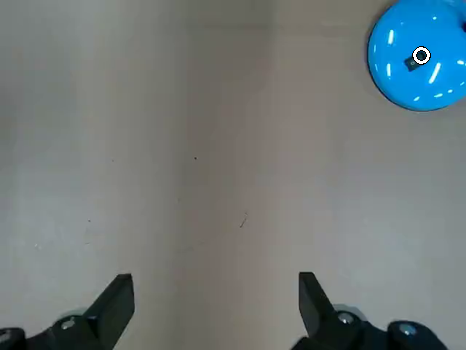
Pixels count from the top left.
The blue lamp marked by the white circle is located 12.7 inches from the end effector's fingertips.
